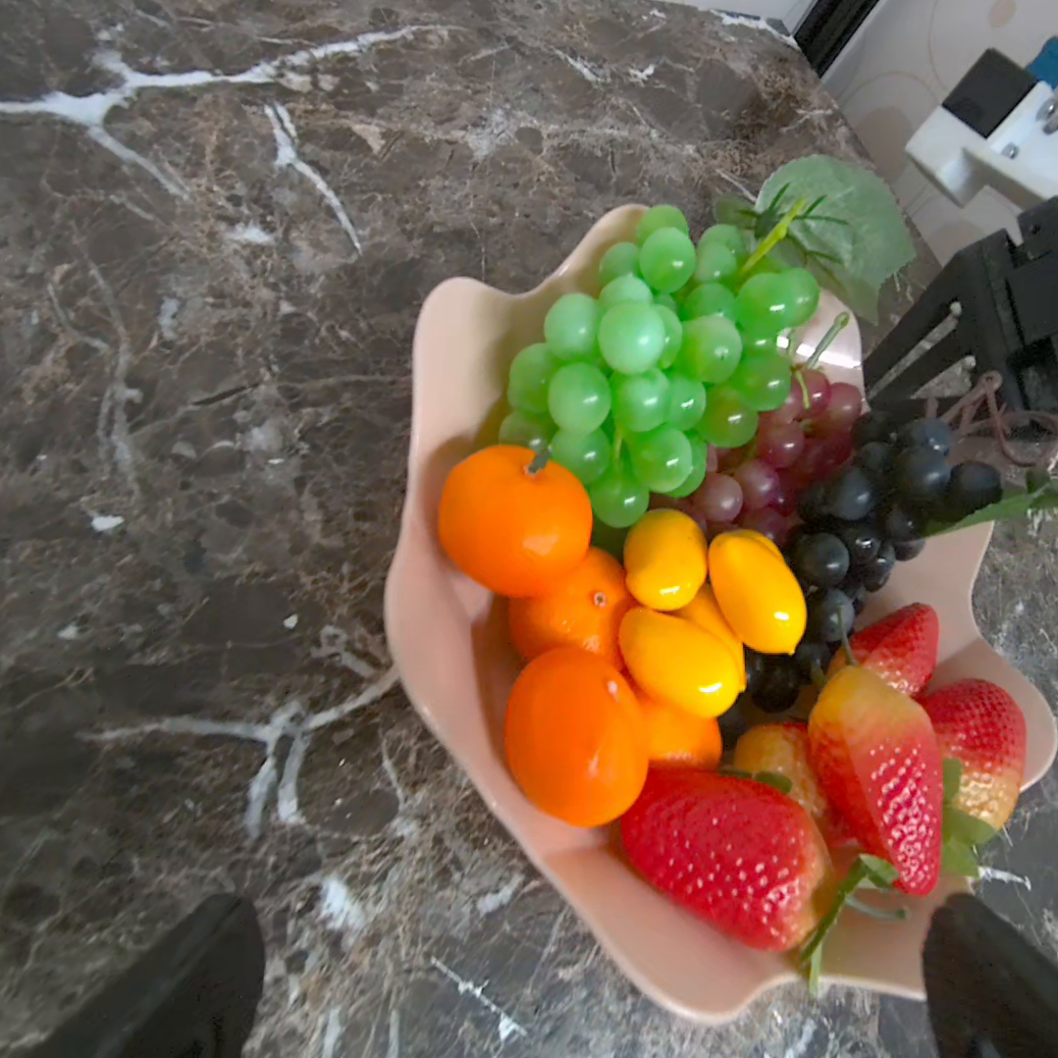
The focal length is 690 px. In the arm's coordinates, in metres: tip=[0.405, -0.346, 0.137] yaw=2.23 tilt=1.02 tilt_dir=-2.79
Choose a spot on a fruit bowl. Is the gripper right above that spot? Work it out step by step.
Fruit bowl: pixel (685, 963)
Where the gripper would land: (392, 939)
Offset right in the image ≈ 0.056 m
Offset up in the image ≈ -0.006 m
Image right, in the arm's axes = (cos(yaw), sin(yaw)) = (cos(2.23), sin(2.23)) = (-0.612, 0.790)
Image up, in the arm's axes = (-sin(yaw), cos(yaw)) = (-0.790, -0.612)
Move = offset right × image right + offset up × image up = 0.056 × (-0.612, 0.790) + (-0.006) × (-0.790, -0.612) = (-0.030, 0.048) m
New position = tip + move = (0.405, -0.346) + (-0.030, 0.048) = (0.375, -0.298) m
Length of the move = √((-0.030)² + 0.048²) = 0.057 m
Lined up (within 0.02 m)? 0.057 ≥ 0.02, so no
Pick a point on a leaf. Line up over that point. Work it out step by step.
Leaf: pixel (868, 236)
Where the gripper would land: (392, 939)
Offset right in the image ≈ 0.119 m
Offset up in the image ≈ 0.206 m
Image right, in the arm's axes = (cos(yaw), sin(yaw)) = (cos(2.23), sin(2.23)) = (-0.612, 0.790)
Image up, in the arm's axes = (-sin(yaw), cos(yaw)) = (-0.790, -0.612)
Move = offset right × image right + offset up × image up = 0.119 × (-0.612, 0.790) + 0.206 × (-0.790, -0.612) = (-0.236, -0.032) m
New position = tip + move = (0.405, -0.346) + (-0.236, -0.032) = (0.169, -0.378) m
Length of the move = √((-0.236)² + (-0.032)²) = 0.238 m
Lined up to begin with (within 0.02 m)? 0.238 ≥ 0.02, so no
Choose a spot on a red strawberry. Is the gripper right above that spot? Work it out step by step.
Red strawberry: pixel (970, 708)
Where the gripper would land: (392, 939)
Offset right in the image ≈ 0.172 m
Offset up in the image ≈ 0.063 m
Image right, in the arm's axes = (cos(yaw), sin(yaw)) = (cos(2.23), sin(2.23)) = (-0.612, 0.790)
Image up, in the arm's axes = (-sin(yaw), cos(yaw)) = (-0.790, -0.612)
Move = offset right × image right + offset up × image up = 0.172 × (-0.612, 0.790) + 0.063 × (-0.790, -0.612) = (-0.155, 0.097) m
New position = tip + move = (0.405, -0.346) + (-0.155, 0.097) = (0.250, -0.249) m
Length of the move = √((-0.155)² + 0.097²) = 0.183 m
Lined up (within 0.02 m)? 0.183 ≥ 0.02, so no
